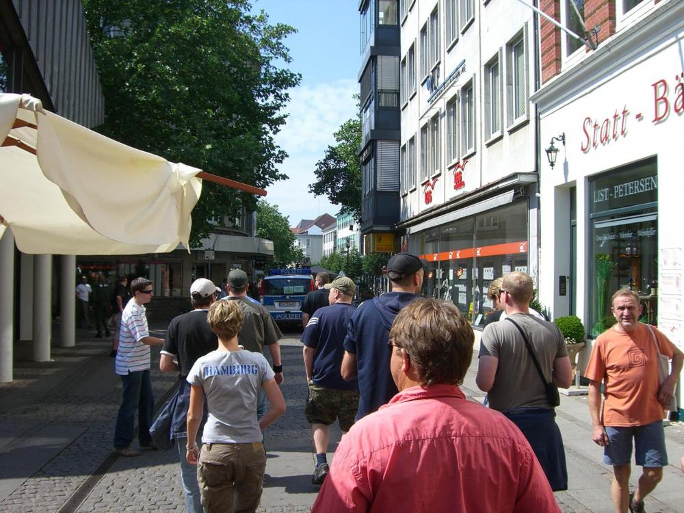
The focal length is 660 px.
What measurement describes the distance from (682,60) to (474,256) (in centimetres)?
940

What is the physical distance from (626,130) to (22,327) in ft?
51.3

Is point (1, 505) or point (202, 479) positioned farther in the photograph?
point (1, 505)

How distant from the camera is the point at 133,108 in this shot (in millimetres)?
20312

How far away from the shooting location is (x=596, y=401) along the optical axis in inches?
178

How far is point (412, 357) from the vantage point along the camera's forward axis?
1843 millimetres

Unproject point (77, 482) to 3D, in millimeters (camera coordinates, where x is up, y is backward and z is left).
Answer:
(-1935, -5688, 2263)

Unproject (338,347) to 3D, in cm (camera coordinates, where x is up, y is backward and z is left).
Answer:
(-77, -564, 3)

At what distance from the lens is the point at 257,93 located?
23391 mm

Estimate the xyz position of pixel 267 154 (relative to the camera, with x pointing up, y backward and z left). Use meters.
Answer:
(3.35, -21.75, 2.45)

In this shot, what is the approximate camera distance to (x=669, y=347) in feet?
14.9

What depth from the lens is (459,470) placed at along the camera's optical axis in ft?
5.47

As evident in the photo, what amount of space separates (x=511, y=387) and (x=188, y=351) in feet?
7.47

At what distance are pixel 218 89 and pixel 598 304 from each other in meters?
14.0

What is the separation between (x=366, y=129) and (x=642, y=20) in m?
20.7

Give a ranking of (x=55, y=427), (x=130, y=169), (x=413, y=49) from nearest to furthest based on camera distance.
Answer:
1. (x=130, y=169)
2. (x=55, y=427)
3. (x=413, y=49)

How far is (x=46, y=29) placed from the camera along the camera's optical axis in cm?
1149

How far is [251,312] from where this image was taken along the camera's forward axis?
17.8ft

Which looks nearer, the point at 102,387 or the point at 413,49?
the point at 102,387

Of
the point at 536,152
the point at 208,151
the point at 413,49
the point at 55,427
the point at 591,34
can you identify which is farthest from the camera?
the point at 413,49

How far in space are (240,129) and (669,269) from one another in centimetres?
1637

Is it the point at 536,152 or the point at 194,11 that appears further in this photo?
the point at 194,11

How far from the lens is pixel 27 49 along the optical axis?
10.5 metres
